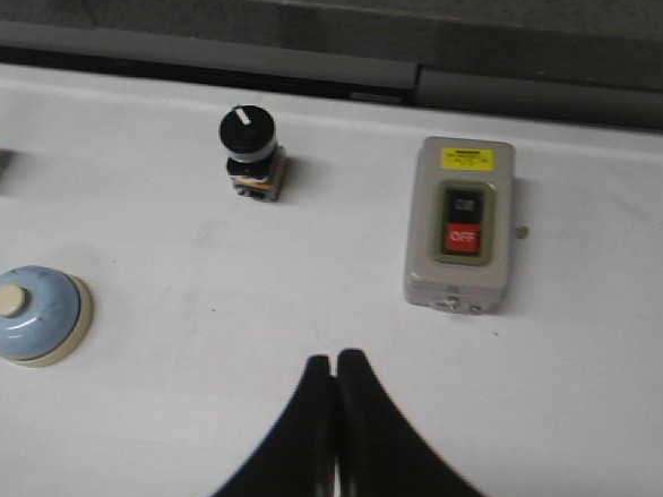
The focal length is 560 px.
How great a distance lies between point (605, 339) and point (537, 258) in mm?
63

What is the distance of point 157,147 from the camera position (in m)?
0.413

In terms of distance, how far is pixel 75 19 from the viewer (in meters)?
0.375

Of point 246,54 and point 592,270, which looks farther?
point 246,54

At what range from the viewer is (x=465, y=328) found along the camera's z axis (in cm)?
35.3

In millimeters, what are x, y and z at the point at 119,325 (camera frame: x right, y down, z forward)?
(-137, 50, 362)

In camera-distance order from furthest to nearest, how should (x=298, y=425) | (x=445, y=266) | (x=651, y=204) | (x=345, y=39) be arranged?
(x=651, y=204)
(x=345, y=39)
(x=445, y=266)
(x=298, y=425)

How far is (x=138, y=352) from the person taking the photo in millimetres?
355

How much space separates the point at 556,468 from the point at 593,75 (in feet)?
0.772

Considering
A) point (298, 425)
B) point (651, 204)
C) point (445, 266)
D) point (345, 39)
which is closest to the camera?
point (298, 425)

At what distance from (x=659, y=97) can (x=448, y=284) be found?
8.07 inches

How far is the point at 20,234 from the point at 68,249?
1.47 inches

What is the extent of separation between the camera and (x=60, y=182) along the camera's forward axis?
404 millimetres

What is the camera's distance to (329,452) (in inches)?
3.18

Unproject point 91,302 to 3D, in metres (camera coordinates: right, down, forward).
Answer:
(-0.158, 0.036, 0.368)

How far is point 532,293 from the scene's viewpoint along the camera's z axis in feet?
1.182

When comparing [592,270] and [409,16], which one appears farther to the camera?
[592,270]

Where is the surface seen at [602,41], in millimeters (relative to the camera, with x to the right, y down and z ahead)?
(155, -119, 321)

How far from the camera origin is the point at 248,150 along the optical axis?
0.334 meters

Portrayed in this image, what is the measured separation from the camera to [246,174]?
1.160 ft

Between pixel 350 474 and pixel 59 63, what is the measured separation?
18.12 inches

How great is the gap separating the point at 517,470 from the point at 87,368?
0.266 meters

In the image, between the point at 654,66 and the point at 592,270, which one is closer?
the point at 654,66
